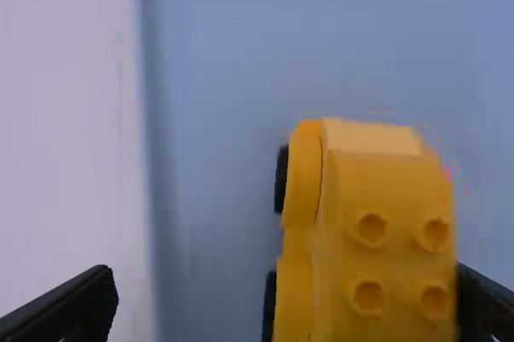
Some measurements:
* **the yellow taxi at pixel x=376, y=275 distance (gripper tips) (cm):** 3.0
